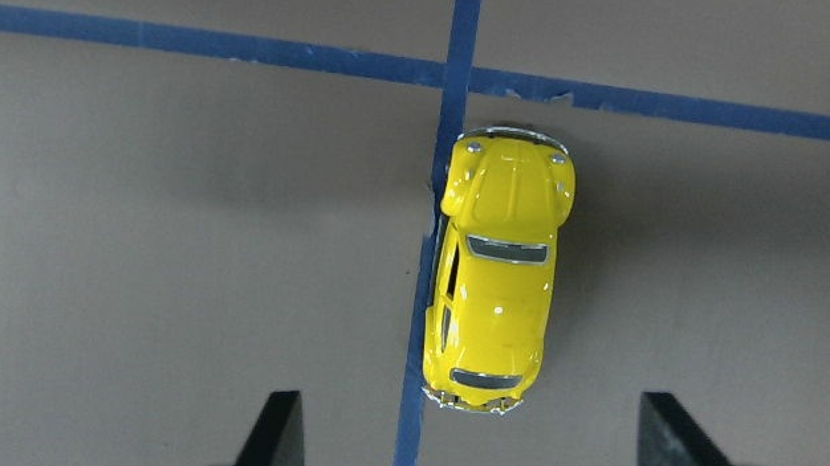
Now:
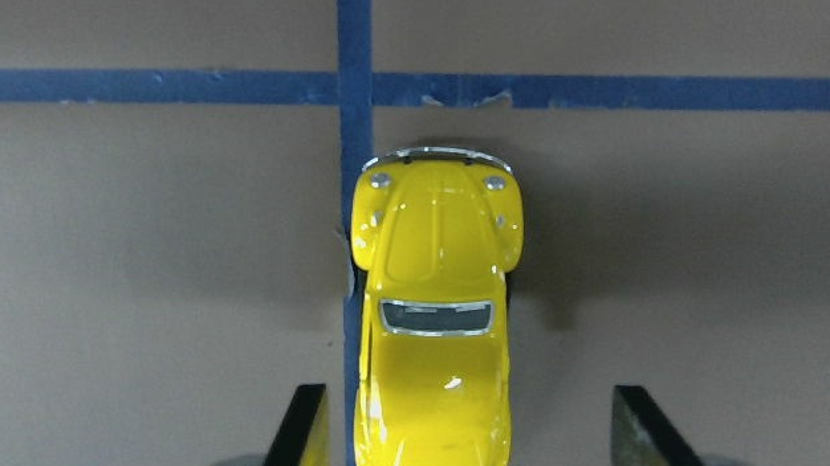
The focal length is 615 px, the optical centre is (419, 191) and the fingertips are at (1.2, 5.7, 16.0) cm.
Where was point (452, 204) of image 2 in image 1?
[526, 171]
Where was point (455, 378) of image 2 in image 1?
[517, 294]
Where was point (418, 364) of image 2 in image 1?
[491, 281]
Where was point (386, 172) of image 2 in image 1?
[478, 142]
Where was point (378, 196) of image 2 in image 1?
[472, 159]
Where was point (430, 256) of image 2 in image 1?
[506, 207]
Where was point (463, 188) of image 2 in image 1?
[534, 160]
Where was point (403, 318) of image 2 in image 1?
[484, 248]
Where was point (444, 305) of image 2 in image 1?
[514, 243]
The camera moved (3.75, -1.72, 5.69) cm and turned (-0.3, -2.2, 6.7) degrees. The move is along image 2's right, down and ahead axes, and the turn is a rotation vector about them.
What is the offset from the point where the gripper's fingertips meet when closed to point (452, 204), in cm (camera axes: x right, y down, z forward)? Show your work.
Match in image 1: (526, 171)
Lens distortion: small
Corrected for the turn = (526, 171) rotated by (0.3, 2.2, -6.7) degrees = (547, 154)
Shift in x = 547 - 452 = 95 px
Pixels from centre = 547 - 419 = 128 px
Depth = (focal length * move right - pixels from centre * move ahead) / shift = (615 * 3.75 - 128 * 5.69) / 95 = (2306.25 - 728.32) / 95 = 1577.93 / 95 = 16.6 cm
Right of the camera = (x - centre x) * depth / focal length = (452 - 419) * 16.6 / 615 = 0.9 cm
Down from the camera = (y - centre y) * depth / focal length = (204 - 191) * 16.6 / 615 = 0.4 cm
Offset = (right, down, depth) - fingertips = (0.9, 0.4, 16.6) - (1.2, 5.7, 16.0) = (-0.3, -5.3, 0.6) cm
Between the fingers? no
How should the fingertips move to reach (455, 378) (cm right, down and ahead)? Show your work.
Match in image 1: (517, 294)
Lens distortion: small
Corrected for the turn = (517, 294) rotated by (0.3, 2.2, -6.7) degrees = (553, 278)
Shift in y = 278 - 378 = -100 px
Pixels from centre = 278 - 191 = 87 px
Depth = (focal length * move down - pixels from centre * move ahead) / shift = (615 * (-1.72) - 87 * 5.69) / (-100) = (-1057.8 - 495.03) / (-100) = -1552.83 / (-100) = 15.5 cm
Right of the camera = (x - centre x) * depth / focal length = (455 - 419) * 15.5 / 615 = 0.9 cm
Down from the camera = (y - centre y) * depth / focal length = (378 - 191) * 15.5 / 615 = 4.7 cm
Offset = (right, down, depth) - fingertips = (0.9, 4.7, 15.5) - (1.2, 5.7, 16.0) = (-0.3, -1.0, -0.5) cm
Between the fingers? maybe
